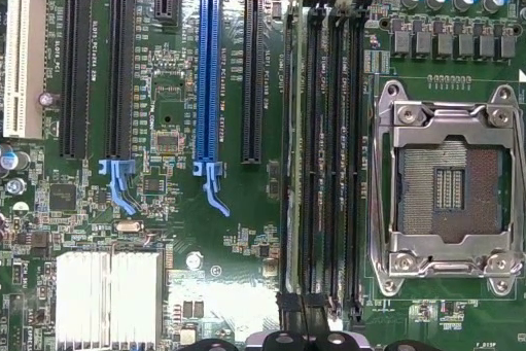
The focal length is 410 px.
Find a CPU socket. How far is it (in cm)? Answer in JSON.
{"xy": [451, 200], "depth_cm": 19.4}
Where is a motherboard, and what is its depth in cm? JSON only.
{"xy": [337, 110], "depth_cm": 19.2}
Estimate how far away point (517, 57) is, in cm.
20.0
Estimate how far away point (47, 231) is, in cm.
18.7
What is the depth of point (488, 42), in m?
0.193
